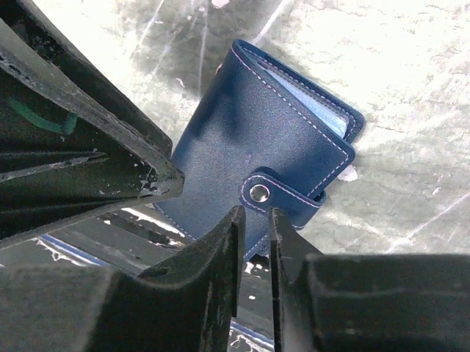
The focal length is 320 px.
**By how much should the gripper move forward to bring its tips level with the card holder at pixel (264, 150)? (Unit: inches) Answer in a sentence.**
The forward distance from the fingertips along the gripper's axis to the card holder at pixel (264, 150) is 1.1 in.

**hand lined up w/ the card holder at pixel (264, 150) to within 1.5 in? Reply YES or NO.**
YES

